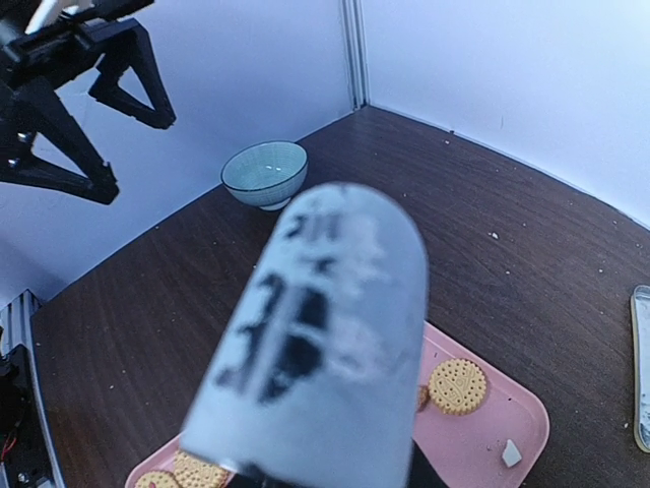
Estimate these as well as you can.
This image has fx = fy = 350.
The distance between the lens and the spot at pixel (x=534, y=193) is 41.1 cm.
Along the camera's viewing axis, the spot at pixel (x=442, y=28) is 46.2 cm out.
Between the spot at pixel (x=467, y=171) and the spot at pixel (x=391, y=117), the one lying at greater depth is the spot at pixel (x=391, y=117).
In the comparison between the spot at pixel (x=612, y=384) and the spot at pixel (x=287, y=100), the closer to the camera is the spot at pixel (x=612, y=384).
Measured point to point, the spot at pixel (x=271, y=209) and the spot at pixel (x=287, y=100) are 25.5 cm apart.
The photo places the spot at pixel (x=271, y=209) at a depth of 44.1 cm.
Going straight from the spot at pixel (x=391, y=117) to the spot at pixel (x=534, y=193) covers 30.1 cm.
